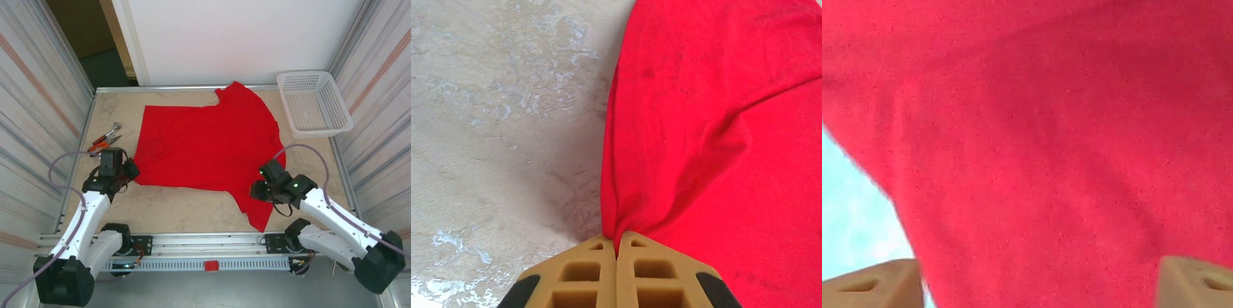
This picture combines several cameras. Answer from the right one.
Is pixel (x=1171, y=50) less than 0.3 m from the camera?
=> Yes.
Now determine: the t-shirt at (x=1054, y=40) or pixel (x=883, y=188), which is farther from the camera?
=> Pixel (x=883, y=188).
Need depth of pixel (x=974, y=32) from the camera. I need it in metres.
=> 0.166 m.
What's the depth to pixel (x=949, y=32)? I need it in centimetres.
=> 16.9 cm.
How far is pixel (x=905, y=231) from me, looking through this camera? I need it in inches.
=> 7.6 in.
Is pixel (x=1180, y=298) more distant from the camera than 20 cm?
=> No.
